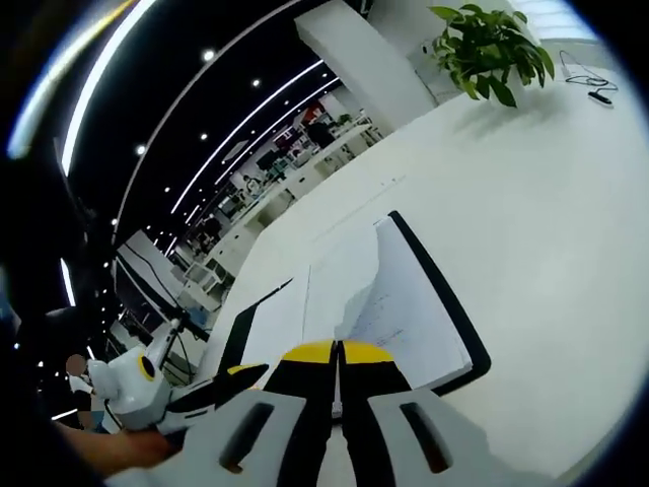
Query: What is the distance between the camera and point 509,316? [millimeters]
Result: Maybe 133 millimeters.
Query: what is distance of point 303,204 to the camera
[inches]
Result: Its depth is about 37.8 inches.
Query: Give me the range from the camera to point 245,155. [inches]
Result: Depth: 216.1 inches.
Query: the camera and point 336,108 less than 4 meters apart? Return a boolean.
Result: false
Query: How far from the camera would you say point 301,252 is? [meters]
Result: Close to 0.552 meters.
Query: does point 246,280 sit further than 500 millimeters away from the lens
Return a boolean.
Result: true
